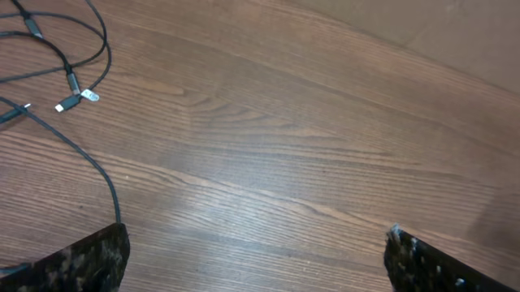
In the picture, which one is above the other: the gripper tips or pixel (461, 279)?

the gripper tips

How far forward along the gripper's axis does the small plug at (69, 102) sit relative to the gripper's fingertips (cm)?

25.6 centimeters

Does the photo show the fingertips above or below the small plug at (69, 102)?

below

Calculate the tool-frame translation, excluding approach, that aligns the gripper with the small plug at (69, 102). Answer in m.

0.247 meters left / 0.025 meters down

